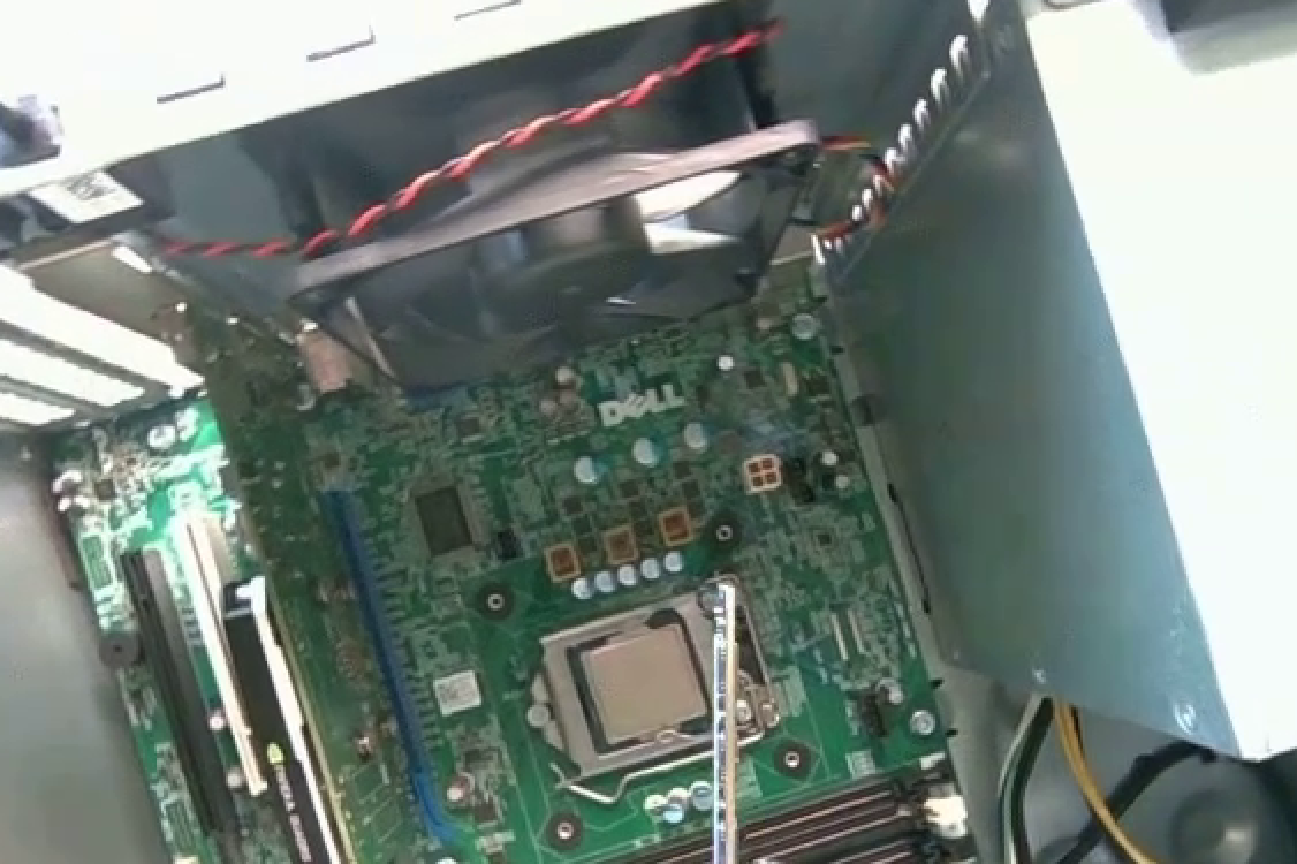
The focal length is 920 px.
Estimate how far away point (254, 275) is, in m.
0.217
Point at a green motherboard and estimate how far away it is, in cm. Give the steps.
Pixel: (484, 556)
Endpoints: (130, 712), (902, 581)
Span in the image = sqrt((902 - 130)^2 + (712 - 581)^2) = 783 px
Real span: about 24.7 cm
Distance = focal length * real span / span in the image = 920 * 24.7 / 783 = 29.0 cm
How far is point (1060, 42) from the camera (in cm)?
15.2
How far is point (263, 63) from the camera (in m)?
0.130
